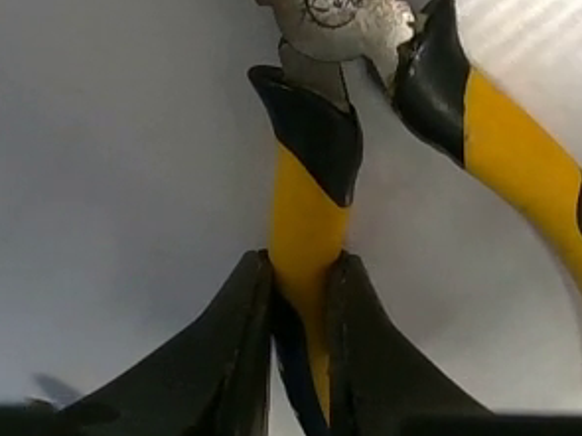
**Question:** What's the distance to the surface at (515, 225) from the camera position in m? Answer in a sentence.
**Answer:** The depth is 0.146 metres.

**Question:** From where this photo was taken, how far away is the surface at (156, 241) in m? Tell me briefly.
**Answer:** About 0.155 metres from the camera.

**Question:** Depth reading at the surface at (206, 225) in m? Answer in a sentence.
**Answer:** That's 0.153 metres.

**Question:** Work out how far the surface at (379, 316) is from the camera's viewpoint. Report lengths in m. Answer in a sentence.
**Answer:** The surface at (379, 316) sits about 0.109 metres away.

**Question:** camera to the surface at (306, 154) longer than camera to the surface at (482, 387)?
**Answer:** No.

